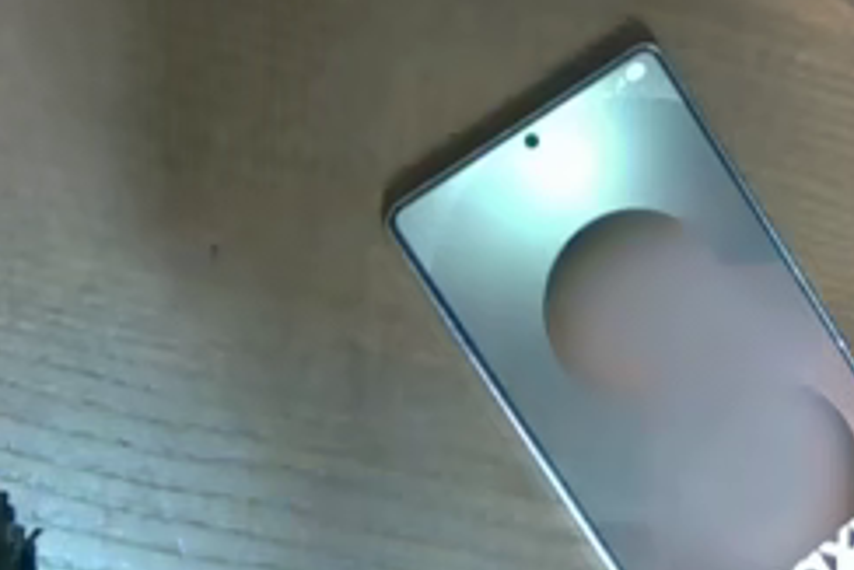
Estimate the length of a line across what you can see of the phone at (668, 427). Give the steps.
Actual size ≈ 7.6 cm
Opposite edges: (566, 495), (829, 322)
Size in pixels = sqrt((829 - 566)^2 + (495 - 322)^2) = 315 px
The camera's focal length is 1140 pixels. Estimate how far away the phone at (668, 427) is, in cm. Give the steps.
Distance from the camera = focal length * actual size / size in pixels = 1140 * 7.6 / 315 = 27.5 cm
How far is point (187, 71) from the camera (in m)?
0.251
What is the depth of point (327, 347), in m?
0.254
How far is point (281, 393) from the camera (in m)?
0.250
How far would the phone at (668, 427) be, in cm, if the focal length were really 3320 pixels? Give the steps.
Distance from the camera = focal length * actual size / size in pixels = 3320 * 7.6 / 315 = 80.1 cm
